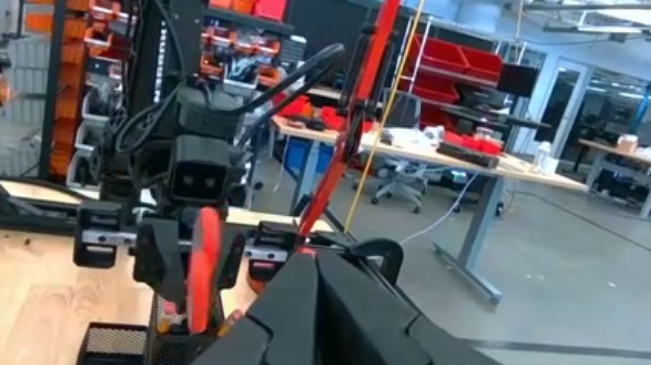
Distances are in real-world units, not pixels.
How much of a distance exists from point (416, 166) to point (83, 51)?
2828 millimetres

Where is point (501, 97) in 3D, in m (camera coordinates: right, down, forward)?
(1.494, -0.734, 4.510)

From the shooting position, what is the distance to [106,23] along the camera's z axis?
6.952 ft

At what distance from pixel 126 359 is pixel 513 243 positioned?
3996 millimetres

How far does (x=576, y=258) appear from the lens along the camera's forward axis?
4.09 meters

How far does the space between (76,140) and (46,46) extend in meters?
0.47

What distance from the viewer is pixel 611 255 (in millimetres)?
4436

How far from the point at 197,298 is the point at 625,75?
640.4 cm

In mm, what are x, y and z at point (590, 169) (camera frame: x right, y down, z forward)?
(2882, -140, 5847)

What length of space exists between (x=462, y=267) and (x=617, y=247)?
2.38 m

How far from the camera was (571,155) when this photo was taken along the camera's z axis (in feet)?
19.33

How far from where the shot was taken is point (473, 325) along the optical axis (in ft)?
8.36

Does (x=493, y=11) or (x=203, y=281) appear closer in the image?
(x=203, y=281)

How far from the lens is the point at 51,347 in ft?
1.40

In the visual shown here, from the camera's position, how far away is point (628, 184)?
5946 millimetres

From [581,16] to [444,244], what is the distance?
3.50 metres

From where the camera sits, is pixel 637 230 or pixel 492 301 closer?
pixel 492 301

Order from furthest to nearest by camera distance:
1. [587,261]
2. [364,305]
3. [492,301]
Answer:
[587,261] → [492,301] → [364,305]

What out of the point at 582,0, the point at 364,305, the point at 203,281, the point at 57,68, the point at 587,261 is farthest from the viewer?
the point at 582,0

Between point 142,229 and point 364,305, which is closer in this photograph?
point 364,305

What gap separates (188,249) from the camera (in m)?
0.39

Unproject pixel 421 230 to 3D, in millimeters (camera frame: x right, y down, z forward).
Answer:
(675, 351, 3694)

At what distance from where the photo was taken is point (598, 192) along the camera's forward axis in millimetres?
6335
